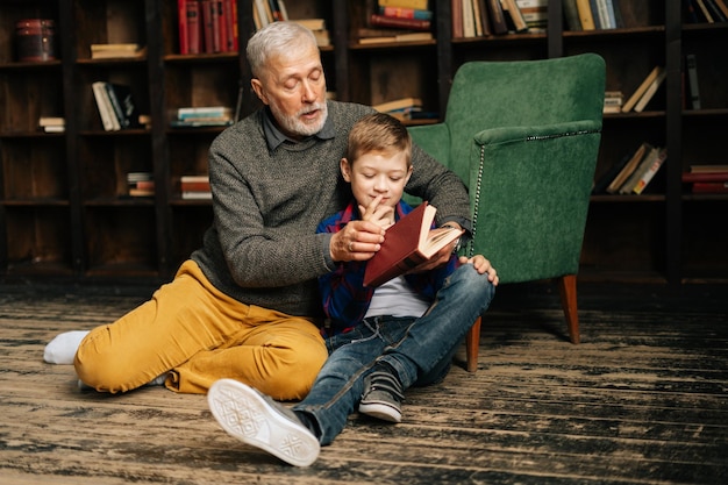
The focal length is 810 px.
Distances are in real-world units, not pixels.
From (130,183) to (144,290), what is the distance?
1.96ft

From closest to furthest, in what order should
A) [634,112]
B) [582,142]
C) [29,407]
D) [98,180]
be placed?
[29,407], [582,142], [634,112], [98,180]

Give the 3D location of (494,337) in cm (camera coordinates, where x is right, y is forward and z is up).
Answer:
(46, 283, -33)

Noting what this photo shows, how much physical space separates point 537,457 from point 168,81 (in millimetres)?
3007

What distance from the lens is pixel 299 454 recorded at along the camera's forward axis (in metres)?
1.61

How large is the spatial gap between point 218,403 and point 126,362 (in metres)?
0.65

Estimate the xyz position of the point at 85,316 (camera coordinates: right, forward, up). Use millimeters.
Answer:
(-1177, 3404, -314)

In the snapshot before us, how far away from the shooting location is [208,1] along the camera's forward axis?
155 inches

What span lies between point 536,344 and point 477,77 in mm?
1026

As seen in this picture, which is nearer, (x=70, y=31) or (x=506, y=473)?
(x=506, y=473)

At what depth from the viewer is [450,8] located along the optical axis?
3680 mm

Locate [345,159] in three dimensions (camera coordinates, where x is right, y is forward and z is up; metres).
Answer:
(-0.05, 2.13, 0.22)

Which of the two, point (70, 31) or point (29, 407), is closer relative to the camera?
point (29, 407)

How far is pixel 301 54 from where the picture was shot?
2.10 metres

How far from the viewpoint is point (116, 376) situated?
6.97ft

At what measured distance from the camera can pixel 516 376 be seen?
2.32 metres

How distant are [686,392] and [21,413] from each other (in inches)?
68.0

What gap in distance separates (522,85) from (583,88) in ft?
0.82

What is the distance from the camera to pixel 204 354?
86.5 inches

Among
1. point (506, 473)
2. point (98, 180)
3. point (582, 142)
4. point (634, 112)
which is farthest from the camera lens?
point (98, 180)

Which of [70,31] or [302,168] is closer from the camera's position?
[302,168]

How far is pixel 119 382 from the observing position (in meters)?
2.14

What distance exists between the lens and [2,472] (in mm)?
1649
